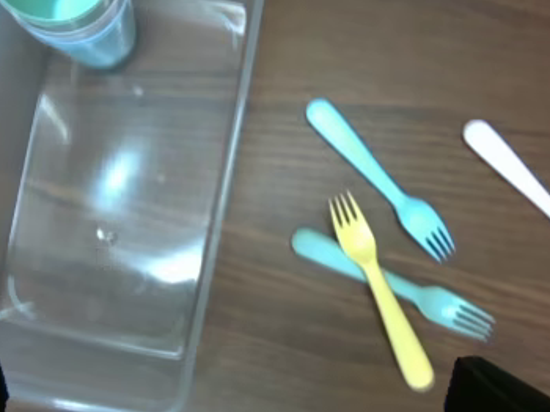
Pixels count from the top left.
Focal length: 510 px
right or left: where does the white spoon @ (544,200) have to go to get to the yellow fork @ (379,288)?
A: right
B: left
B
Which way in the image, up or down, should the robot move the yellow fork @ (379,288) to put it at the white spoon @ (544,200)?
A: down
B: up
B
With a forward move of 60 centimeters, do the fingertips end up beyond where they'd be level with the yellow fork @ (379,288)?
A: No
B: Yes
B
